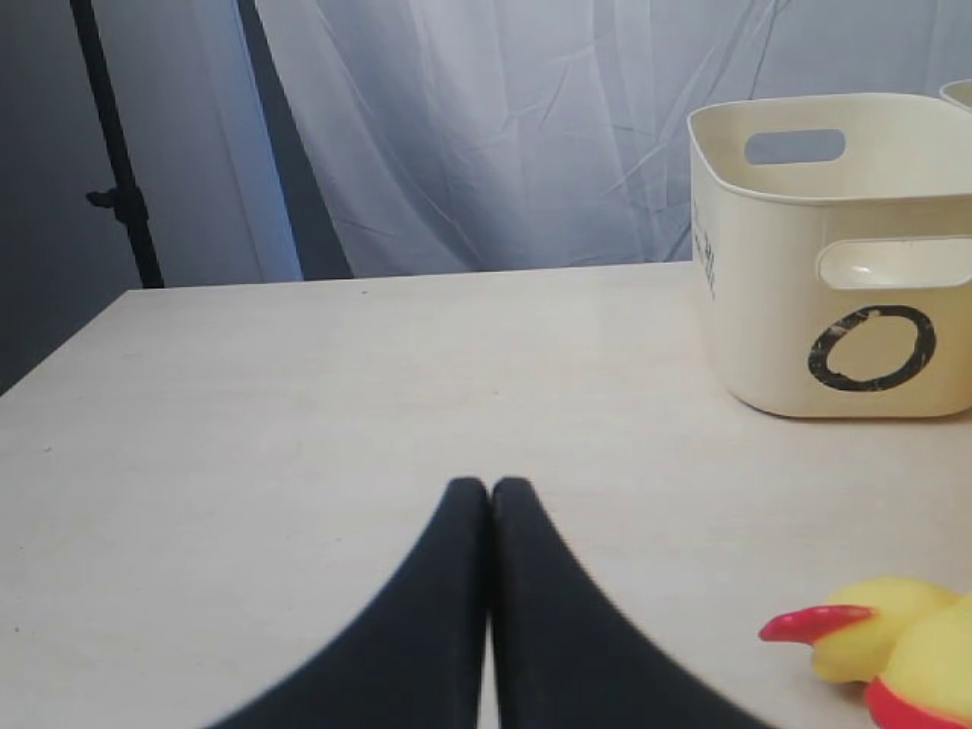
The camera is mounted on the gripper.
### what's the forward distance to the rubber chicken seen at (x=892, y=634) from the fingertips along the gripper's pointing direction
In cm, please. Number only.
10.9

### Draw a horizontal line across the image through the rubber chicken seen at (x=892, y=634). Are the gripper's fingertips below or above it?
above

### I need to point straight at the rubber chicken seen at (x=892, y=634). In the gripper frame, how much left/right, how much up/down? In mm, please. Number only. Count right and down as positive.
(141, 120)

